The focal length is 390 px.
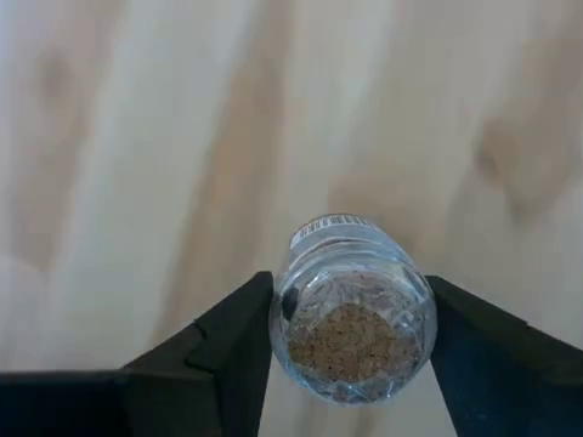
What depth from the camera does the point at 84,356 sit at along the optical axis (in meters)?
0.156

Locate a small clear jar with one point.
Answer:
(352,318)

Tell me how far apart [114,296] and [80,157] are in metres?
0.054

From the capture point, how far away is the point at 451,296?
0.088 metres

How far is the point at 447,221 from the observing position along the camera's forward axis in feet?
0.483

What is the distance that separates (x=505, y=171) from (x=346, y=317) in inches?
3.95

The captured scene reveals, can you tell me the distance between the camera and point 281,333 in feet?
0.287

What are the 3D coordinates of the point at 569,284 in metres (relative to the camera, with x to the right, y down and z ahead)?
(0.110, 0.026, 0.149)

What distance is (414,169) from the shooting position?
145 millimetres

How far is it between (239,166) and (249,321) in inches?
3.16

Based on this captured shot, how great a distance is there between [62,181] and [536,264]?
0.601ft

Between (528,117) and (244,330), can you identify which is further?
(528,117)

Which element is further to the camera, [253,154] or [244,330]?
[253,154]

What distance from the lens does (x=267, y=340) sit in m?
0.091

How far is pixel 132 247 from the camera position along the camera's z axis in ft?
0.496

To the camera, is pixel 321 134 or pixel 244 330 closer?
pixel 244 330

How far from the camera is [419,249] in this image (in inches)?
5.86

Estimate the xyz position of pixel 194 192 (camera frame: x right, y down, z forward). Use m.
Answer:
(-0.036, -0.010, 0.148)
